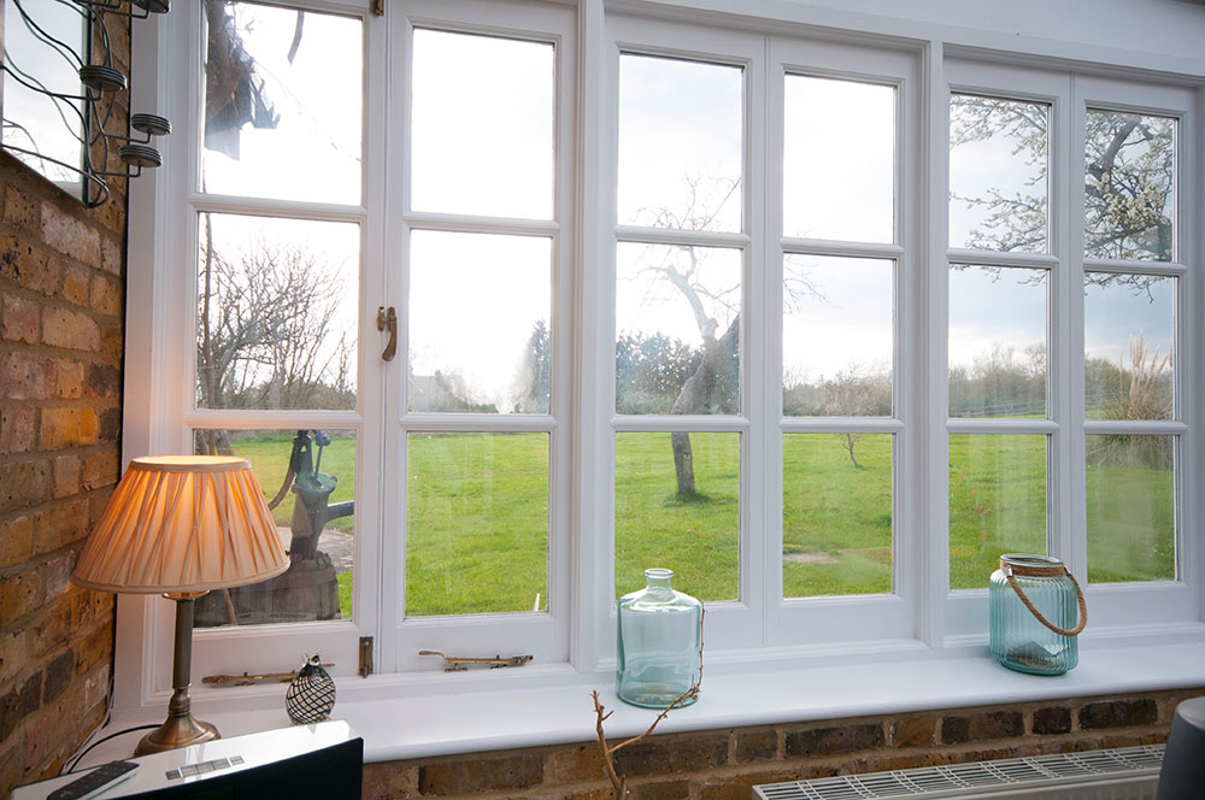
The straight-line distance between the brass window latch near (482, 662) and the table lamp near (182, 554) is 0.63 m.
The brass window latch near (482, 662) lies at roughly 1.63 m from the camera.
Judging by eye, the clear glass bottle near (658, 643) is 1.59 m from the camera.
